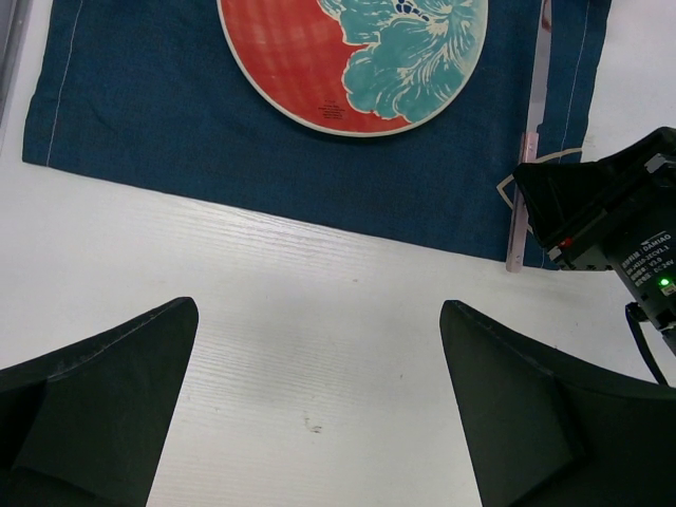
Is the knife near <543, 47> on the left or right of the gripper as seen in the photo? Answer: right
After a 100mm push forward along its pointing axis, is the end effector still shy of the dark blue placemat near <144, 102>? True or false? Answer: True
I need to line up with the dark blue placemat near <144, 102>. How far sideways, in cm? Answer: 14.6 left
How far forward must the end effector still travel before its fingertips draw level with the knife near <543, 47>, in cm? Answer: 29.8
